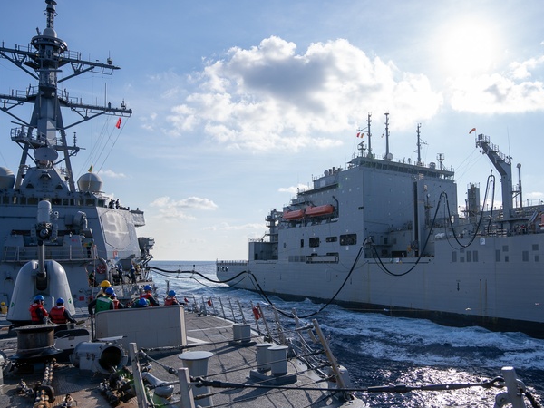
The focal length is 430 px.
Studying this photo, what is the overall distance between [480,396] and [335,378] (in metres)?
8.80

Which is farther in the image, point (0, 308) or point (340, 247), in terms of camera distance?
point (340, 247)

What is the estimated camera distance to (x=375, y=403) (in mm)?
11842

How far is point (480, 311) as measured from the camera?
73.4ft

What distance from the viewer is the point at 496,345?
60.6ft

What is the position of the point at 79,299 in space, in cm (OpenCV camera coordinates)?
(-682, 345, 1582)

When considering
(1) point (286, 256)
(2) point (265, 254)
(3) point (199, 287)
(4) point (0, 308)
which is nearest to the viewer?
(4) point (0, 308)

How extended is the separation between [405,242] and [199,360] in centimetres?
2781

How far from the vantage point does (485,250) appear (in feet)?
73.9

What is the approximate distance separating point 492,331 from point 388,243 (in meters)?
11.9

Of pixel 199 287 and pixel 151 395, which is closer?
pixel 151 395

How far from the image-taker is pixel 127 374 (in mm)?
6928

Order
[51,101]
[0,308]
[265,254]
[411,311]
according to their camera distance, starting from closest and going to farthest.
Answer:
[0,308] → [51,101] → [411,311] → [265,254]

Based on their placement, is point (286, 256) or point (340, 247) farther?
point (286, 256)

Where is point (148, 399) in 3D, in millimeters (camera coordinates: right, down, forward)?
(-1242, 1990, 4388)

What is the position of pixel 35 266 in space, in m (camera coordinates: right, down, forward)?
(-5.39, 1.46, 10.33)

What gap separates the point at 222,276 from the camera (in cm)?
5737

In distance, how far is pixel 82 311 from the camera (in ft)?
48.6

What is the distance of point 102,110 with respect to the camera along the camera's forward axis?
2448 cm

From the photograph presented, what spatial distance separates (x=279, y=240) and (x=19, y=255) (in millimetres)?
29080

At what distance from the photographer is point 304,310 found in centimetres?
3208

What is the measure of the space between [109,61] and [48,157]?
25.4 feet

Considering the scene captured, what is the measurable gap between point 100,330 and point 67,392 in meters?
1.76
